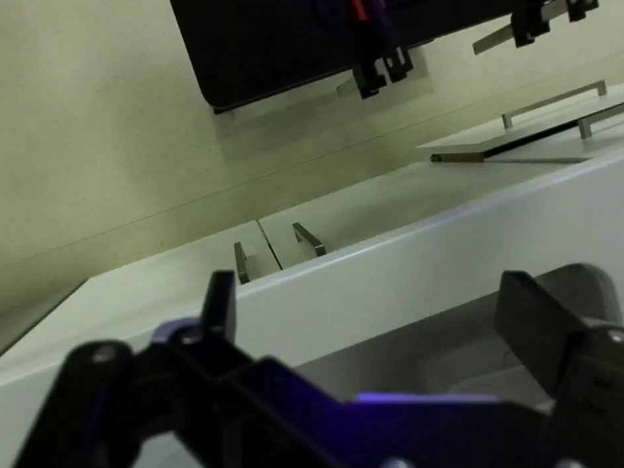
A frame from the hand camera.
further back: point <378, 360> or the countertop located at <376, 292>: Point <378, 360>
